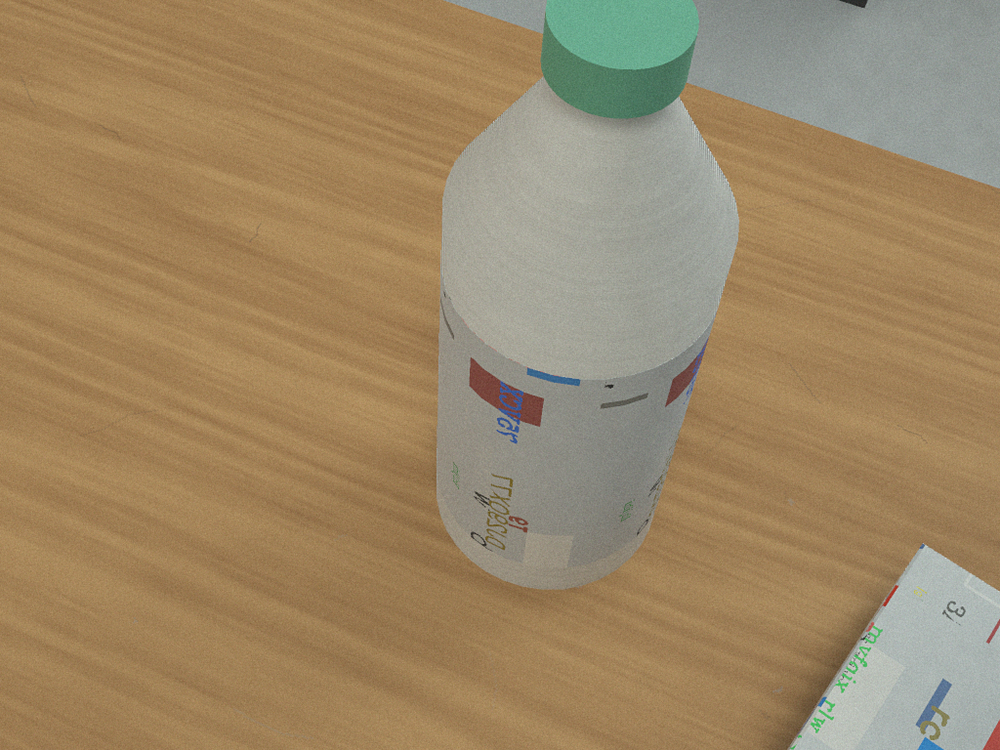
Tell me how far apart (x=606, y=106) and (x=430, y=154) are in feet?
0.786

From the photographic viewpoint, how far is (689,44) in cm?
26.0

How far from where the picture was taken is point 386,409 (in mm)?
435

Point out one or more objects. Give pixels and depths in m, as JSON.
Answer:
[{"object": "bottle", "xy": [577, 297], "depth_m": 0.289}]

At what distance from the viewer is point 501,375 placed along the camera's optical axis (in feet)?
1.043

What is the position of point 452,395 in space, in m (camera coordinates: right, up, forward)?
(-0.012, -0.005, 0.348)

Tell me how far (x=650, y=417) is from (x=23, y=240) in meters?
0.248

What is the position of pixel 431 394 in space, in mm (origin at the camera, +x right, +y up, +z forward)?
(-22, -6, 439)

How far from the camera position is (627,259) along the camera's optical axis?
0.286m

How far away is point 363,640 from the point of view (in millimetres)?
391

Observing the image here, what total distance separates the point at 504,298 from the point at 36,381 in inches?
8.08

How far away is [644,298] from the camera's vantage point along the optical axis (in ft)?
0.955

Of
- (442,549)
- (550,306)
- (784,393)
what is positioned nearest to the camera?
(550,306)

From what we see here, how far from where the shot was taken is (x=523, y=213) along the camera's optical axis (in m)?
0.286

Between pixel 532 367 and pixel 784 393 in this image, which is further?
pixel 784 393

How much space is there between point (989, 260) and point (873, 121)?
51.04 inches

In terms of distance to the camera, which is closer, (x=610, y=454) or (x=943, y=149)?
(x=610, y=454)

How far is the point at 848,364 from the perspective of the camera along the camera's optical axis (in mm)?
454
